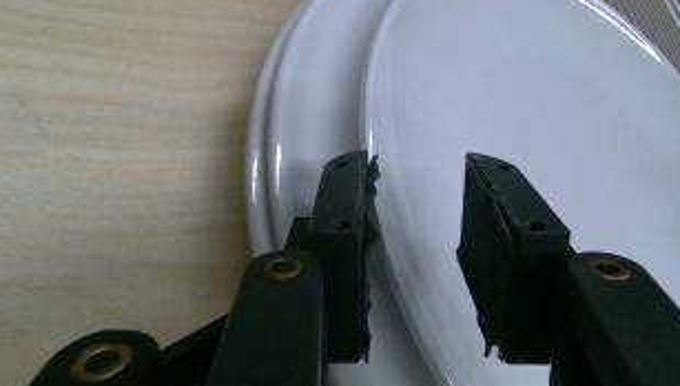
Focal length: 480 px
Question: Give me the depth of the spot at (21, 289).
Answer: It's 9.8 cm away.

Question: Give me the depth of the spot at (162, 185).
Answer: It's 11.9 cm away.

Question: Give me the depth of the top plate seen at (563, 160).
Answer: It's 19.3 cm away.

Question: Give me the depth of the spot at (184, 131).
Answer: It's 12.6 cm away.

